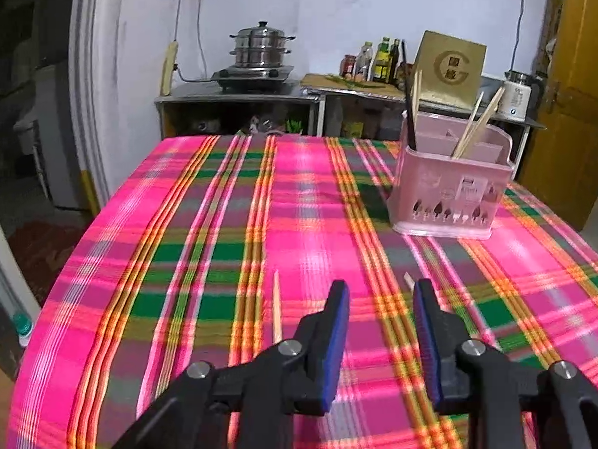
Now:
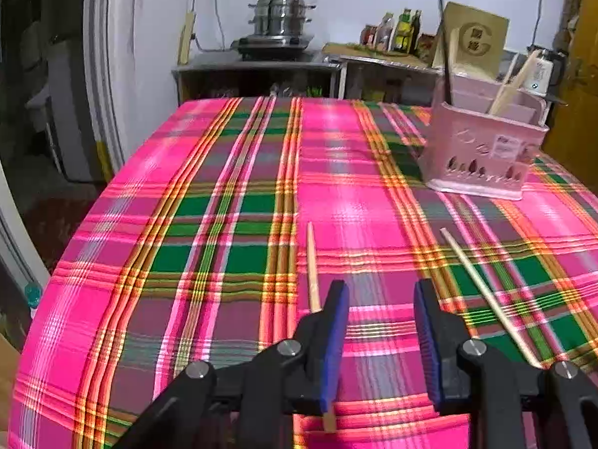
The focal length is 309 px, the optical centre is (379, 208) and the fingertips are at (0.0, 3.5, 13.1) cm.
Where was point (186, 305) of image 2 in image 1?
[163, 349]
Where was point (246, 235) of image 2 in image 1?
[217, 283]
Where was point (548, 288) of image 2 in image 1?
[512, 330]
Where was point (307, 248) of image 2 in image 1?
[273, 297]
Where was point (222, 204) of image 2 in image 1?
[195, 250]
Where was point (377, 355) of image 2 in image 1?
[336, 400]
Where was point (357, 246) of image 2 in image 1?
[320, 295]
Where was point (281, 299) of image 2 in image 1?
[248, 347]
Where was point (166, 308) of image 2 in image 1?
[144, 352]
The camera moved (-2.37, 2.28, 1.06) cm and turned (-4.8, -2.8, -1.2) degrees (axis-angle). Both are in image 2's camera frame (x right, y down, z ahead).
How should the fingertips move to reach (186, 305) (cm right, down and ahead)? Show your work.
In image 1: (163, 349)
Lens distortion: too large to triangulate
Depth ≈ 19.6 cm
Right of the camera ≈ -14.9 cm
Down from the camera ≈ 7.5 cm
From the fingertips = (right, down, depth) - fingertips = (-14.9, 7.5, 19.6) - (0.0, 3.5, 13.1) = (-14.9, 4.0, 6.5) cm
Would closing now pinch that exact spot? no
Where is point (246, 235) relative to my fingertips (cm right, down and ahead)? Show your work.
In image 1: (217, 283)
Lens distortion: too large to triangulate
Depth ≈ 26.9 cm
Right of the camera ≈ -12.4 cm
Down from the camera ≈ 2.5 cm
From the fingertips = (right, down, depth) - fingertips = (-12.4, 2.5, 26.9) - (0.0, 3.5, 13.1) = (-12.4, -1.0, 13.8) cm
Would closing now pinch that exact spot? no
